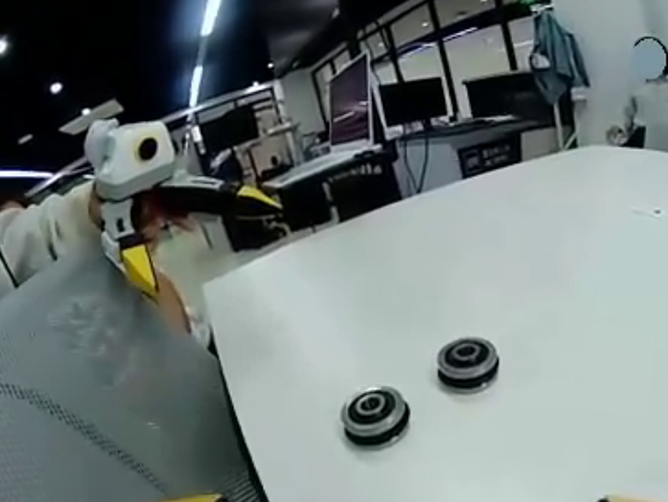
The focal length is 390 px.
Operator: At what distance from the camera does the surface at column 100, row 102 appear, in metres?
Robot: around 4.110 m
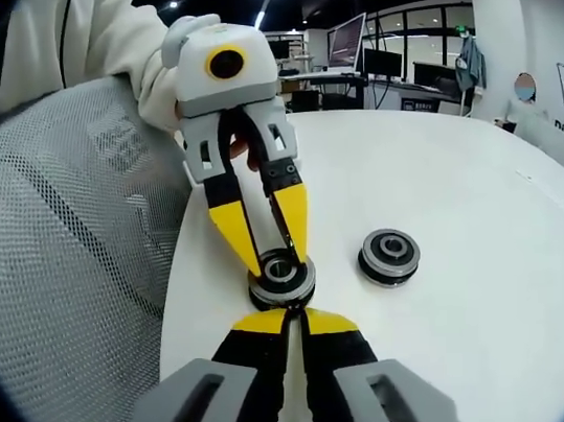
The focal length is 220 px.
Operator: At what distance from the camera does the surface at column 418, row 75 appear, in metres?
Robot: around 2.418 m
